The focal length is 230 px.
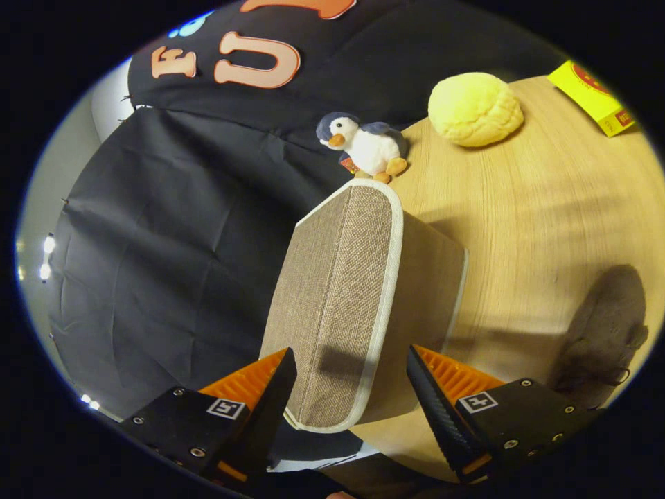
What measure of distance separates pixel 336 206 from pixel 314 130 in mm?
825

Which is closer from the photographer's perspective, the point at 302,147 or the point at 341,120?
the point at 341,120

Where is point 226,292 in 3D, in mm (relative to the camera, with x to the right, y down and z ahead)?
(-405, 180, 787)

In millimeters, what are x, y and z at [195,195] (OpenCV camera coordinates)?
(-561, -258, 786)

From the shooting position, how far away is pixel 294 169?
0.920 meters

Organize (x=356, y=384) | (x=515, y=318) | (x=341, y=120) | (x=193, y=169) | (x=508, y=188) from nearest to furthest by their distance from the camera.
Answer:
1. (x=356, y=384)
2. (x=515, y=318)
3. (x=508, y=188)
4. (x=341, y=120)
5. (x=193, y=169)

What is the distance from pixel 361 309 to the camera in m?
0.162

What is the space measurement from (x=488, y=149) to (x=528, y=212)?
0.515 ft

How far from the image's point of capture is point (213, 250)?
793 mm

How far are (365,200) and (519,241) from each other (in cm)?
19.4

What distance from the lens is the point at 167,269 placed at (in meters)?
0.698

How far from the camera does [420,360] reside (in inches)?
4.46

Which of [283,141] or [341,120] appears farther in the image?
[283,141]

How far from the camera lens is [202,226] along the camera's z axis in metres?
0.787

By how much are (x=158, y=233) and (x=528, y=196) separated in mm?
1057

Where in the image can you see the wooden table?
[544, 214]

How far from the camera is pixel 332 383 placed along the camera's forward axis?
14.7 centimetres

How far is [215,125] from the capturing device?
77.1 centimetres
